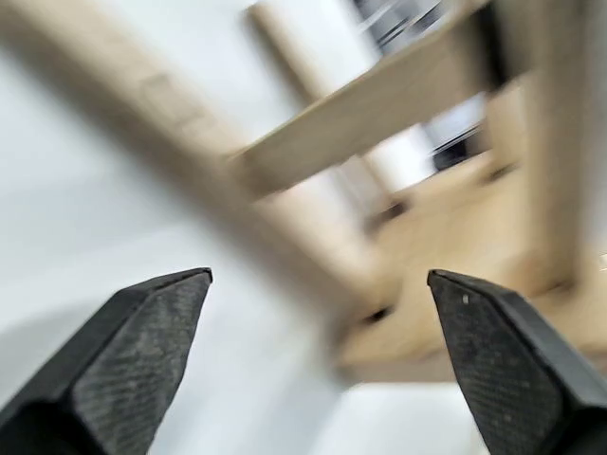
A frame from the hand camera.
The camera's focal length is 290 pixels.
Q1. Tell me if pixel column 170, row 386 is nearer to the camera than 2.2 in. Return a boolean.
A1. False

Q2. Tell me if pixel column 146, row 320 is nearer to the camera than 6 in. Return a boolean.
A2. True

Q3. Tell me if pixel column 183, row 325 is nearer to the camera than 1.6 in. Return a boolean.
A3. False

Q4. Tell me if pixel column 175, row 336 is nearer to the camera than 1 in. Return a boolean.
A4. False

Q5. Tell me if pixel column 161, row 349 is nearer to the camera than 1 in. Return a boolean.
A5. False

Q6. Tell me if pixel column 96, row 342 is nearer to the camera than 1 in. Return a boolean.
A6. False

